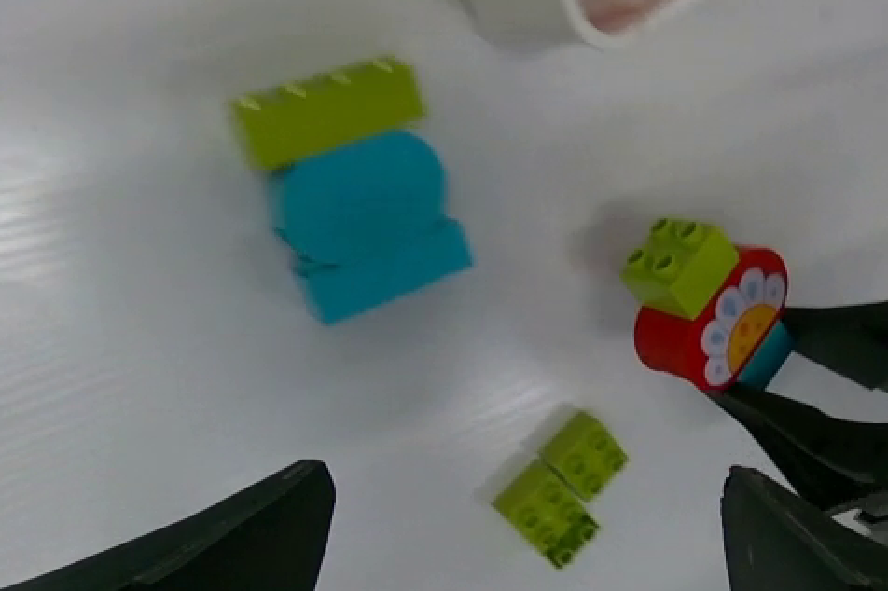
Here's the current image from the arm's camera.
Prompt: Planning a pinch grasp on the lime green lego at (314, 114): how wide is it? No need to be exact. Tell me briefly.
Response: Looks like 2cm.

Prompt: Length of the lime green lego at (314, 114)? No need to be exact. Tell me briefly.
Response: close to 6cm

